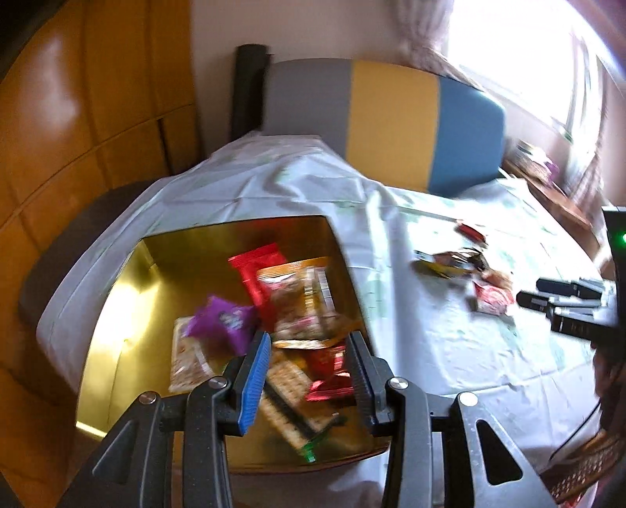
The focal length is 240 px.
Operator: please estimate depth for point (322, 342)
(A) 20.3 cm
(B) 33.3 cm
Robot: A
Operator: Could you estimate how far point (341, 106) is from the camera?
(A) 48.6 cm
(B) 80.6 cm
Robot: B
Operator: How big is the depth gap between point (174, 144) and point (366, 280)?
(A) 40.9 cm
(B) 24.4 cm
(C) 68.4 cm
(D) 14.6 cm
Robot: C
Operator: Checking: how far is point (341, 106) from point (366, 280)?
(A) 328.1 cm
(B) 168.1 cm
(C) 86.1 cm
Robot: C
Operator: distance from camera to point (367, 418)?
(A) 6.6 cm
(B) 4.2 cm
(C) 2.6 cm
(D) 1.6 cm
Robot: A
Operator: Guess how far point (245, 448) is from the lens.
(A) 15.9 cm
(B) 7.9 cm
Robot: A
Operator: Report the depth value at point (149, 364).
(A) 20.8 cm
(B) 10.0 cm
(C) 43.4 cm
(D) 4.8 cm
Robot: A
